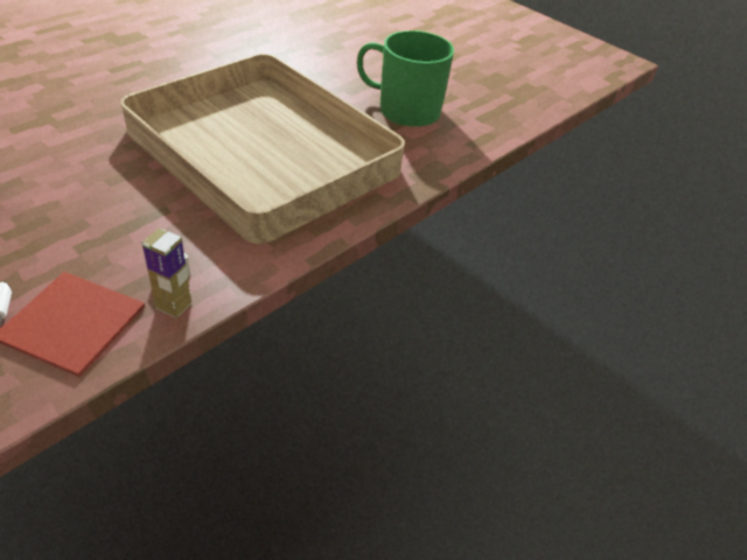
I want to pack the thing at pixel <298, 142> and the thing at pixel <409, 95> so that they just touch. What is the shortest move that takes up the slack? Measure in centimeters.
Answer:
6.4 cm
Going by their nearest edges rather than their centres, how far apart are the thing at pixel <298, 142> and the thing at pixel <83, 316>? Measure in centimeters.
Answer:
13.3 cm
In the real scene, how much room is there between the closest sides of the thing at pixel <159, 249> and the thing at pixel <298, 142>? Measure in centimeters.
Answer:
10.3 cm
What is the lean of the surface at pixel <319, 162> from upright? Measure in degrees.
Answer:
90°
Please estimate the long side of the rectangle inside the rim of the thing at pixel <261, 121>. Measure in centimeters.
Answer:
28.1 cm
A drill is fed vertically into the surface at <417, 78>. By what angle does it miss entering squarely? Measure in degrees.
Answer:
89°
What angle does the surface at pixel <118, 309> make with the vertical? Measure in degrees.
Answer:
90°
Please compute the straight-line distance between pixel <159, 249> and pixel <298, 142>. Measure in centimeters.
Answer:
32.8 cm
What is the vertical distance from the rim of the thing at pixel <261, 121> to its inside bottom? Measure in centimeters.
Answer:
3.9 cm
